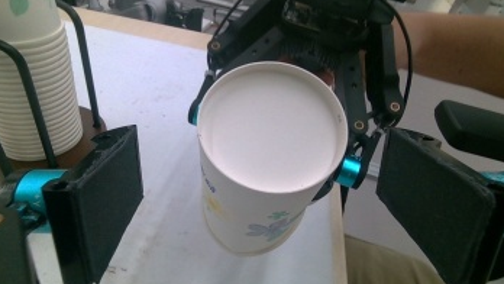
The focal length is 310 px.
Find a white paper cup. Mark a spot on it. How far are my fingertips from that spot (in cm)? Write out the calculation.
Where the fingertips would meet: at (260, 158), depth ≈ 11.2 cm
White paper cup: at (273, 122), depth ≈ 11.5 cm
Forward = object depth − fingertip depth = 11.5 − 11.2 = 0.3 cm
Right of the fingertips ≈ 0.5 cm
Down from the fingertips ≈ -1.3 cm
Straight-line distance = √(forward² + right² + down²) = √(0.3² + 0.5² + (-1.3)²) = 1.4 cm
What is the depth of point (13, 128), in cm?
24.7
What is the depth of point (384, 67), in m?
0.173
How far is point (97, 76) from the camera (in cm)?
42.6
